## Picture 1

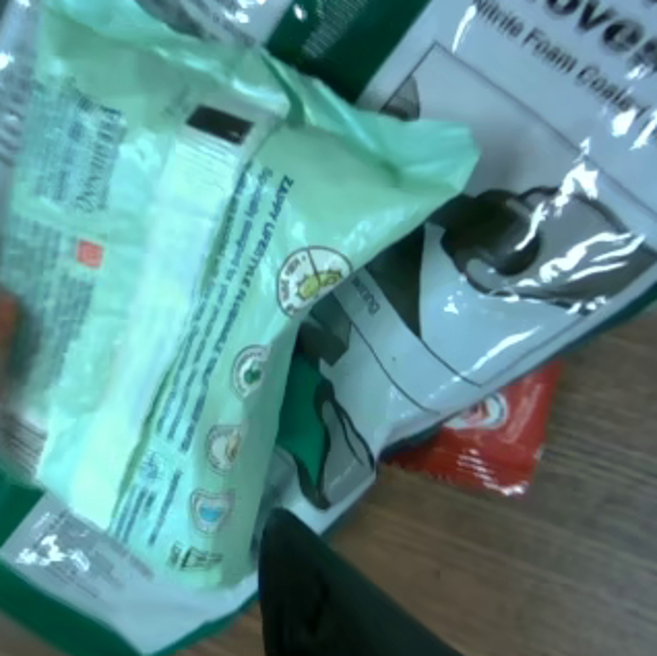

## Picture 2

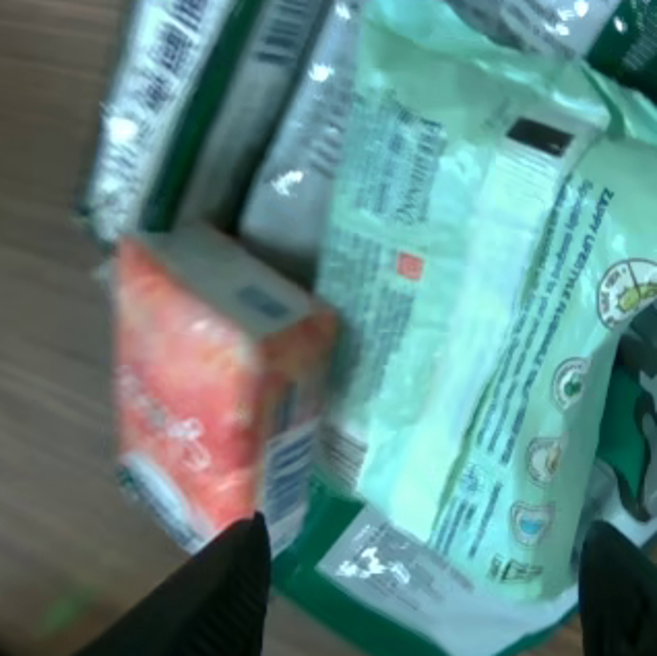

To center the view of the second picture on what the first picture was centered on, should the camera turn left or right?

right

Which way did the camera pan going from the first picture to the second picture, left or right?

left

